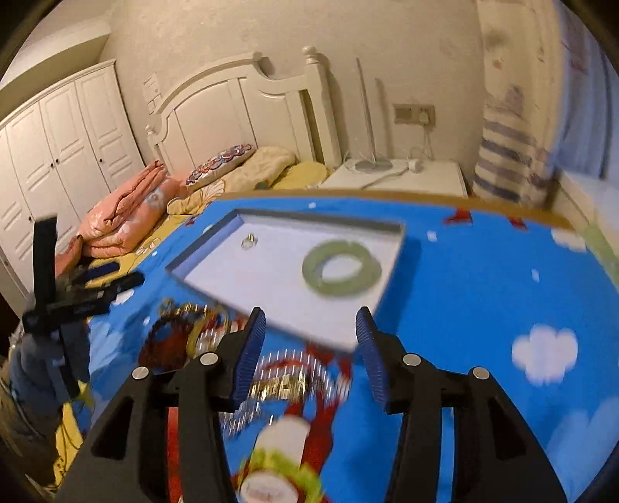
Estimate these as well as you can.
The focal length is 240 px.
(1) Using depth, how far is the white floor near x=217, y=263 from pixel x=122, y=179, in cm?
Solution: About 220.5 cm.
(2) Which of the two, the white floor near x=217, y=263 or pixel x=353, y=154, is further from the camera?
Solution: Pixel x=353, y=154.
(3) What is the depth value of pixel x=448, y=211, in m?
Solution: About 0.312 m.
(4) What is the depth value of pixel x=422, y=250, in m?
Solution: About 0.267 m.
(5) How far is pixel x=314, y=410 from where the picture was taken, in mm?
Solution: About 158 mm.
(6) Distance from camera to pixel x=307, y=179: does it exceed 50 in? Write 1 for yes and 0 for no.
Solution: 0
